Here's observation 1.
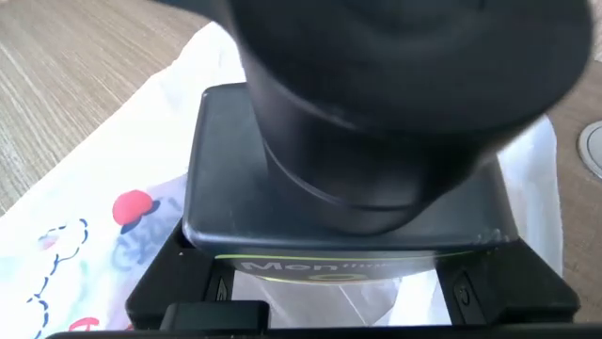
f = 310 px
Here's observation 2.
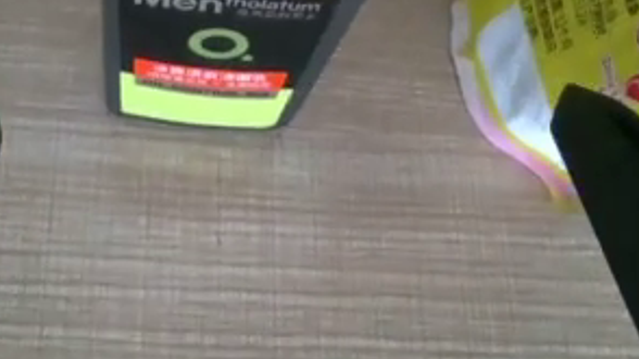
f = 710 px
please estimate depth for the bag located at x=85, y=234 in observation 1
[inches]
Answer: 7.1 inches.
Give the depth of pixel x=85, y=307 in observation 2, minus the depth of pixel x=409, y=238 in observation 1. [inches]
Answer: 5.8 inches.
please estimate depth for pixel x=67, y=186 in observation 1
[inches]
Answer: 6.4 inches.
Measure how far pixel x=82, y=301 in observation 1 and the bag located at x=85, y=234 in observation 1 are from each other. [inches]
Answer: 1.5 inches.
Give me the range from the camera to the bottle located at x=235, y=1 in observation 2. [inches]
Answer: 6.3 inches.
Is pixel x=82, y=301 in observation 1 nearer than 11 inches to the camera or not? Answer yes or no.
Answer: Yes.
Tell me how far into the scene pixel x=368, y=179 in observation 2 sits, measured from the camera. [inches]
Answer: 10.1 inches.
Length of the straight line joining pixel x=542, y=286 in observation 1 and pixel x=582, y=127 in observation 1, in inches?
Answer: 8.9 inches.
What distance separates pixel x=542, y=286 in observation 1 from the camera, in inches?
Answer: 2.7 inches.
